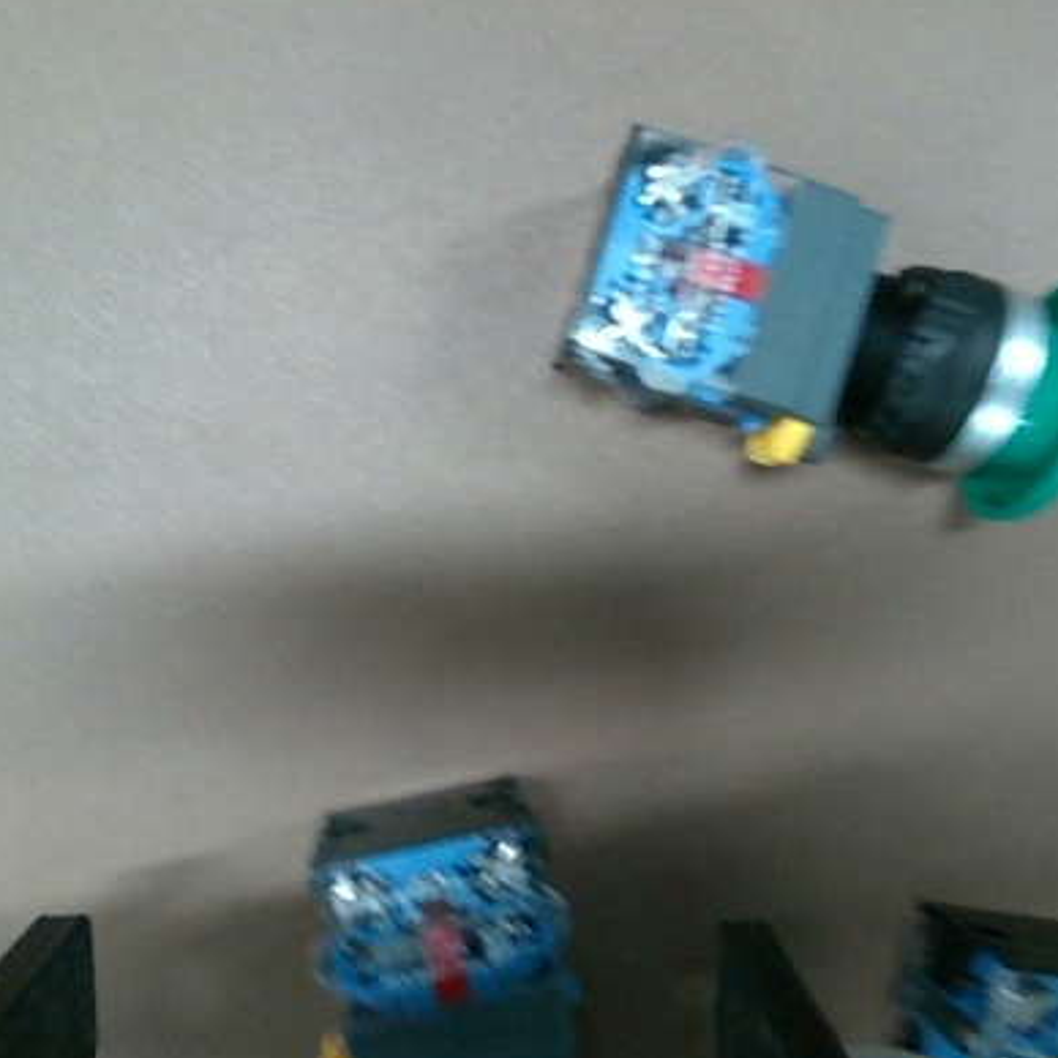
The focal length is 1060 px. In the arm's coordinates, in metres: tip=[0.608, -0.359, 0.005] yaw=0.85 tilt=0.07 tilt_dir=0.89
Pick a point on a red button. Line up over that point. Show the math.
Red button: pixel (440, 955)
Where the gripper would land: (408, 943)
Gap right in the picture ≈ 0.004 m
Gap up in the picture ≈ 0.003 m
Picture right, in the arm's axes = (cos(yaw), sin(yaw)) = (cos(0.85), sin(0.85)) = (0.660, 0.751)
Picture up, in the arm's axes = (-sin(yaw), cos(yaw)) = (-0.751, 0.660)
Move = gap right * picture right + gap up * picture up = 0.004 * (0.660, 0.751) + 0.003 * (-0.751, 0.660) = (0.000, 0.005) m
Target = tip + move = (0.608, -0.359) + (0.000, 0.005) = (0.608, -0.354) m
Length of the move = sqrt(0.000^2 + 0.005^2) = 0.005 m
Lined up already (within 0.02 m)? 0.005 < 0.02, so yes
